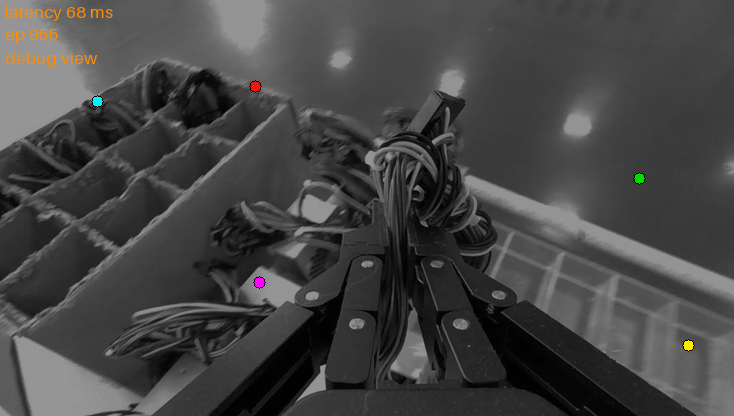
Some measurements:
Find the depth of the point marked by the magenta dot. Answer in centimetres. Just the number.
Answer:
39.6
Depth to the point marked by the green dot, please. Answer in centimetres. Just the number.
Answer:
55.5
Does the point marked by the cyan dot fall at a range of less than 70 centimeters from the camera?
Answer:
Yes
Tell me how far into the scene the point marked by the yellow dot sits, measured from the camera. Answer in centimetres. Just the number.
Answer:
42.9
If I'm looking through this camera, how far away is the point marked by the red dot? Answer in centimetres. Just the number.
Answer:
55.6
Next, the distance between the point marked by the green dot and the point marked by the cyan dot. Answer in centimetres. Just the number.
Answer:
77.2
